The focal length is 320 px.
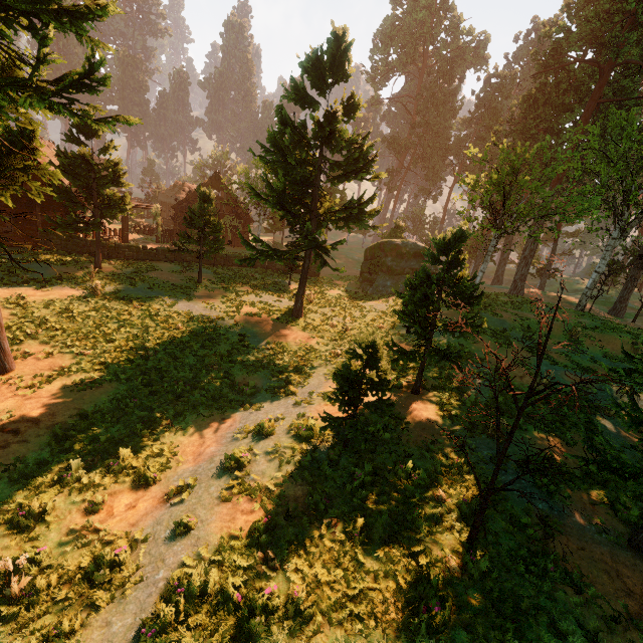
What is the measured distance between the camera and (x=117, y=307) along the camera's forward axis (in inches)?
647

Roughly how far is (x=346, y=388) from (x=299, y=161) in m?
14.3

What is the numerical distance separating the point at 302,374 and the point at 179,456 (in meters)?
6.15

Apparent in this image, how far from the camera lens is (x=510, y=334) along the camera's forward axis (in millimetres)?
19375

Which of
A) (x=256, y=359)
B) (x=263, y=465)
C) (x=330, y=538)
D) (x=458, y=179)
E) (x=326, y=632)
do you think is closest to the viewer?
(x=326, y=632)

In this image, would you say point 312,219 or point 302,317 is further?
point 302,317

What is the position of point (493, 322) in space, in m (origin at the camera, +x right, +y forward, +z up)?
(10.58, 19.75, -0.03)

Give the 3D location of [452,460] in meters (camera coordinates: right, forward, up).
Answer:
(3.64, 8.91, -3.86)

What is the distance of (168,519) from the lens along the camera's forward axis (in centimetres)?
711

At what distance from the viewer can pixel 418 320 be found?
10875 mm

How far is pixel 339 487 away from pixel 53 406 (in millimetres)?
9500

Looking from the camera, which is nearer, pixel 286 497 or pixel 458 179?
pixel 286 497

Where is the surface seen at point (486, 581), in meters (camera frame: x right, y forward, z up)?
(3.05, 5.94, -4.80)

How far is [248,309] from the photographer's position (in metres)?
19.8

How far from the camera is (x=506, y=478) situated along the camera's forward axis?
28.5 feet

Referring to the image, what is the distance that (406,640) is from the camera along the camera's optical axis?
5.14 meters

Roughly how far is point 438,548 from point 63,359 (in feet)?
46.3

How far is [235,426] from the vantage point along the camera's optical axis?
10656 mm

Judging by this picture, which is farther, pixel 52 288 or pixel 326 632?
pixel 52 288

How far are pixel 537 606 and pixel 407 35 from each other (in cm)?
6859

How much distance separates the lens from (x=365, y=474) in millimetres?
8211

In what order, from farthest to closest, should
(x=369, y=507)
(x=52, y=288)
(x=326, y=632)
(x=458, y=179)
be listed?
(x=458, y=179) → (x=52, y=288) → (x=369, y=507) → (x=326, y=632)

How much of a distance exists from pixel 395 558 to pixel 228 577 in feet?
10.5
